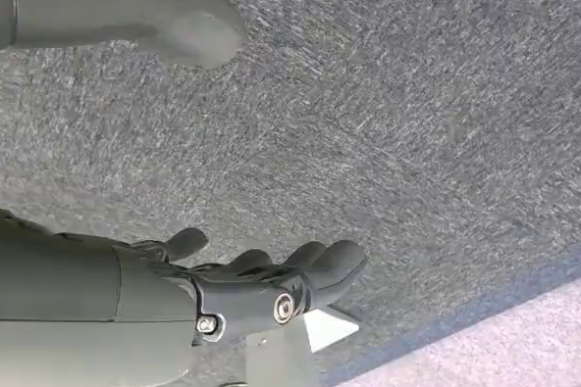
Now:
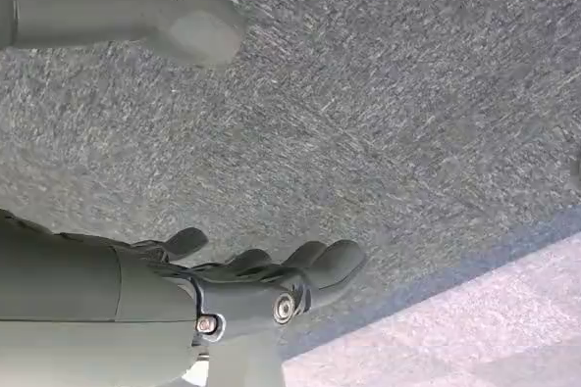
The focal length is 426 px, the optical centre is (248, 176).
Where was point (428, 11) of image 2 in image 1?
[465, 23]
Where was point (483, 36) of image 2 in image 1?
[525, 46]
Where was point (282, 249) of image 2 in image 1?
hidden
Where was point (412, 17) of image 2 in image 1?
[448, 30]
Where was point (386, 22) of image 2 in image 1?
[420, 36]
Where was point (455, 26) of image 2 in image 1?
[494, 37]
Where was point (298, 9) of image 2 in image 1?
[329, 28]
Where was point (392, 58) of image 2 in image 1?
[428, 73]
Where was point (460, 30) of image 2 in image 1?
[500, 41]
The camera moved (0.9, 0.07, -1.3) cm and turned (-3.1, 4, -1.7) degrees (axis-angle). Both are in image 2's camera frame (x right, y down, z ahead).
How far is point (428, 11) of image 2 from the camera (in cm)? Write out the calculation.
Match in image 1: (465, 23)
Lens distortion: small
Corrected for the turn = (465, 23) rotated by (3.1, -4, 1.7) degrees = (437, 8)
Parallax in x = 437 - 428 = 9 px, too small to triangulate
Estimated depth: about 67.1 cm
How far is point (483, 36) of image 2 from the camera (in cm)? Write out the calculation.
Match in image 1: (525, 46)
Lens distortion: small
Corrected for the turn = (525, 46) rotated by (3.1, -4, 1.7) degrees = (493, 34)
Parallax in x = 493 - 483 = 10 px
Pixels from centre = 493 - 248 = 245 px
Depth = (focal length * move right - pixels from centre * move ahead) / parallax = (426 * 0.9 - 245 * (-1.3)) / 10 = (383.4 - (-318.5)) / 10 = 701.9 / 10 = 70.2 cm
